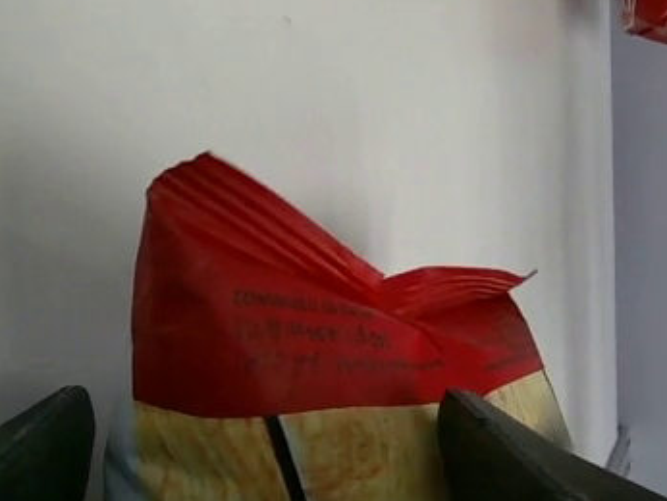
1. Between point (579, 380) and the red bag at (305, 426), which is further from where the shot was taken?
point (579, 380)
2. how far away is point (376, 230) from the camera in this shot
10.8 inches
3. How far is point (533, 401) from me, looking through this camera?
6.0 inches
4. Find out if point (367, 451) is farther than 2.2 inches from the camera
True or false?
true
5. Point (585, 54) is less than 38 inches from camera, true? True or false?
true
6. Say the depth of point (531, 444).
4.5 inches
